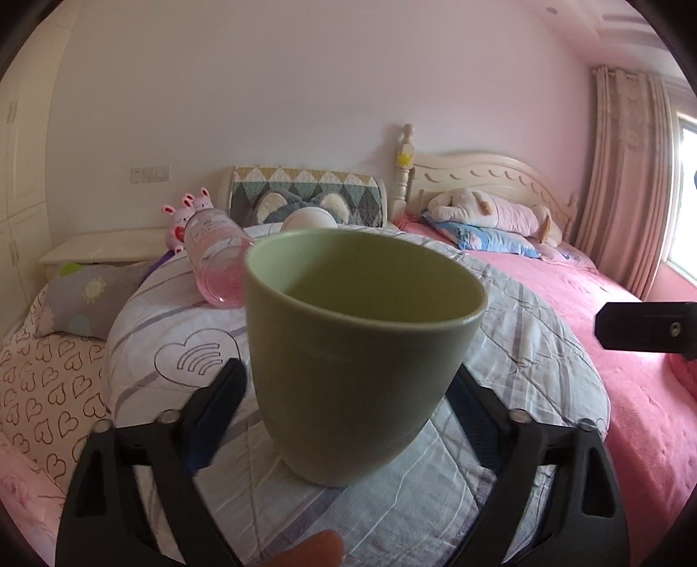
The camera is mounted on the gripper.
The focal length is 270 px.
Is the pale green cup at x=356, y=344 located more distant from the camera compared to the round table at x=522, y=349? Answer: no
As seen in the photo, which lies farther from the camera: point x=309, y=118 or point x=505, y=155? Answer: point x=505, y=155
Seen from the camera, which is farther off, point x=199, y=251 or point x=201, y=225? Answer: point x=201, y=225
Estimate how far from the lens point x=145, y=141 is. Answer in centimetres. Just the number. Answer: 92.5
What distance separates point x=357, y=61 from the camera? Answer in centimetres. Just the number. Answer: 96.0
So how far away from us is point x=450, y=162 in this picture? Answer in centimetres. Just the number. Answer: 125.8
Distance, the round table at x=522, y=349 to the pale green cup at x=356, y=344? Answer in centimetres. Just the number. Answer: 23.7
What is the distance between point x=201, y=225 and point x=505, y=155, measured point to point? Answer in centimetres. Just the number. Answer: 175.5
